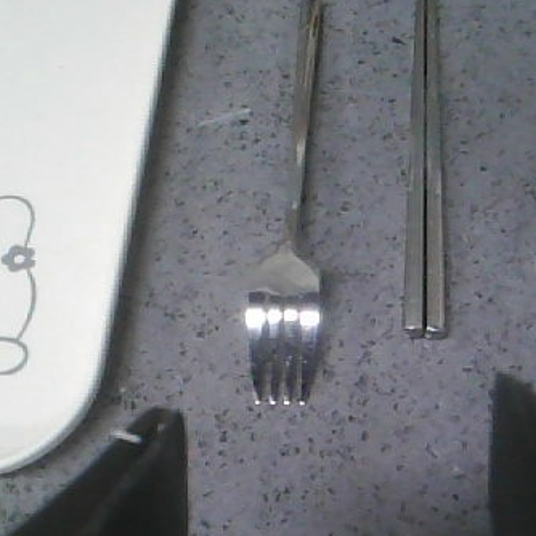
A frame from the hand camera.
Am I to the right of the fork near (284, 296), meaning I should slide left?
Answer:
yes
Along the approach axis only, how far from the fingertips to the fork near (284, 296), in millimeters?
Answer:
approximately 147 mm
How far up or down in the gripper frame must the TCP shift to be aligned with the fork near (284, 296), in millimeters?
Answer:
down: 40 mm
